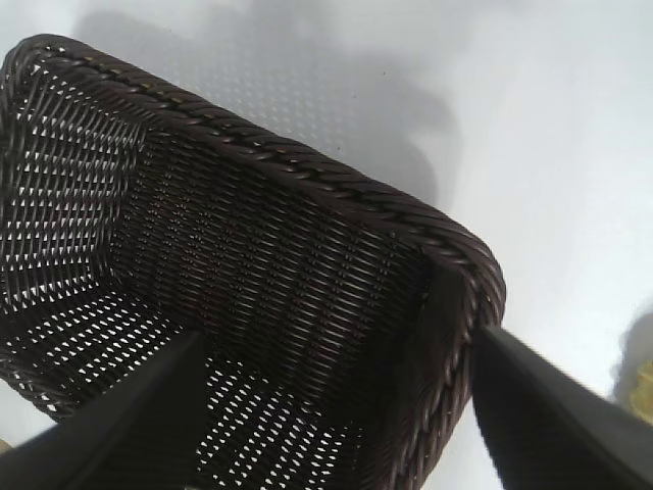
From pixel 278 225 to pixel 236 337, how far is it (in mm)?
82

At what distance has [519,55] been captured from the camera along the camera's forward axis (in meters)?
0.328

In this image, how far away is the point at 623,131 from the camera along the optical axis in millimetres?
312

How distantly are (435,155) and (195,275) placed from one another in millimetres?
181

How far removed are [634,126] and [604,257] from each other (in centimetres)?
7.9

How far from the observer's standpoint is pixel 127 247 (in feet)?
1.252

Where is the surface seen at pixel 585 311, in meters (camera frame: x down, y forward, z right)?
(0.046, 0.313, 0.151)

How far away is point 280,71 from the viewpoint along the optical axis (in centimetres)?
36.0

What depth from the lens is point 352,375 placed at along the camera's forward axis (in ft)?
1.091

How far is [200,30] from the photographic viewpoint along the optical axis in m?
0.370

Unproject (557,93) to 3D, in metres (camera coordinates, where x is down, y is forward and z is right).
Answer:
(-0.085, 0.321, 0.139)

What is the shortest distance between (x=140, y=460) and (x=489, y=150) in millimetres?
291

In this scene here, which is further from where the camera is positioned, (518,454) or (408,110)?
(408,110)

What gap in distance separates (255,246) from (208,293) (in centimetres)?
4.8

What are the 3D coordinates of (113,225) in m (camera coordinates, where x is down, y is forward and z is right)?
(-0.006, 0.378, -0.155)

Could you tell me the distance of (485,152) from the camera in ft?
1.083

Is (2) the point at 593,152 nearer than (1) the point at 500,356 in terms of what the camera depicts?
No

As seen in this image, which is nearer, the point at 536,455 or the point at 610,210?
the point at 536,455

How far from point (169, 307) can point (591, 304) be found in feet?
0.893

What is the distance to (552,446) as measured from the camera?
8.4 centimetres

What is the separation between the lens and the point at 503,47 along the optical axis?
330 millimetres
